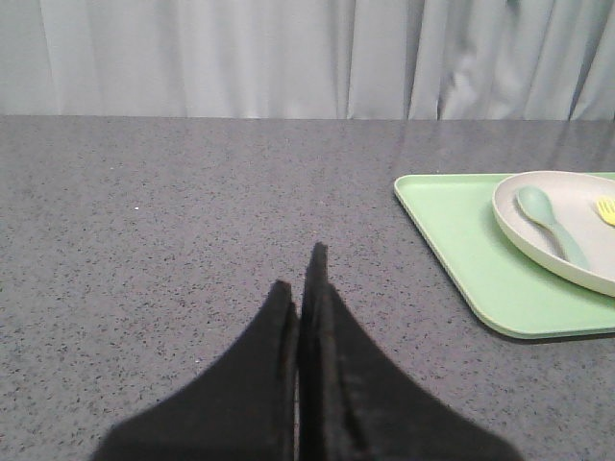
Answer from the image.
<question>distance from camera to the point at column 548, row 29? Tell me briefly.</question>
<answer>The camera is 77.5 cm from the point at column 548, row 29.</answer>
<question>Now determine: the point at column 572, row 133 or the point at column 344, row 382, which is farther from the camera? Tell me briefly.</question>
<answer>The more distant is the point at column 572, row 133.</answer>
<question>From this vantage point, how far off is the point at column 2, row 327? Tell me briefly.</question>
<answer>About 34.4 cm from the camera.</answer>
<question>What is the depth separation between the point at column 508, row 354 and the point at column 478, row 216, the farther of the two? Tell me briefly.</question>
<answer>17.0 cm.</answer>
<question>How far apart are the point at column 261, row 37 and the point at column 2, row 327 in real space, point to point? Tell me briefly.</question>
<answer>Just about 52.0 cm.</answer>
